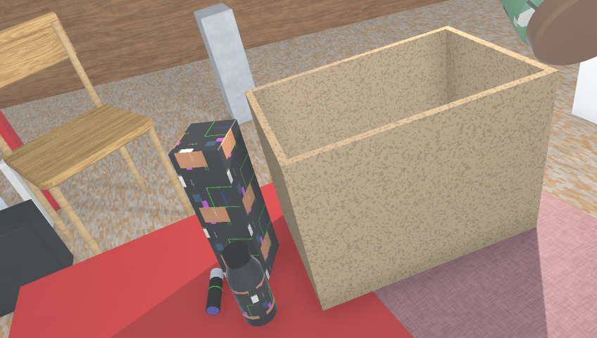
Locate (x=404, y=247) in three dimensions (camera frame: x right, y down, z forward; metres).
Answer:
(0.126, 0.093, 0.502)

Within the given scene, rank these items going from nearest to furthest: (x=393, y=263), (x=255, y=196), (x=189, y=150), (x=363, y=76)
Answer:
1. (x=189, y=150)
2. (x=393, y=263)
3. (x=255, y=196)
4. (x=363, y=76)

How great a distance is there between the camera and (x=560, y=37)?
0.782ft

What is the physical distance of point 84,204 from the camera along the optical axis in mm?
2060

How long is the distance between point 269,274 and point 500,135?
0.340 metres

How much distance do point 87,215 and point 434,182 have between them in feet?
6.249

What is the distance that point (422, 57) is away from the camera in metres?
0.598

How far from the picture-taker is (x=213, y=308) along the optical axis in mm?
543

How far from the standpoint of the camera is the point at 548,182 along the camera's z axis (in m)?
1.510

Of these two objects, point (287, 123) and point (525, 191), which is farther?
point (287, 123)

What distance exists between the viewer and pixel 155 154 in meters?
2.321

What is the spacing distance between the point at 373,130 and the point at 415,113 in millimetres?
258

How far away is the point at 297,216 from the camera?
1.418 feet

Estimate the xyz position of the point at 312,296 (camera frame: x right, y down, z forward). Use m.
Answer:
(0.018, 0.163, 0.542)

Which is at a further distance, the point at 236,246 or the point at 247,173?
the point at 247,173

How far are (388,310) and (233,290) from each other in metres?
0.185

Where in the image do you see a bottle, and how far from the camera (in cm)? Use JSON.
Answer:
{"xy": [248, 284], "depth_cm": 48.0}

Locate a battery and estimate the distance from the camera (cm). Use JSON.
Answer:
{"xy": [215, 291], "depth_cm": 55.9}

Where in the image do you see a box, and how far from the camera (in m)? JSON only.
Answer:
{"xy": [224, 189], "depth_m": 0.489}

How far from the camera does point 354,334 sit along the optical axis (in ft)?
1.595
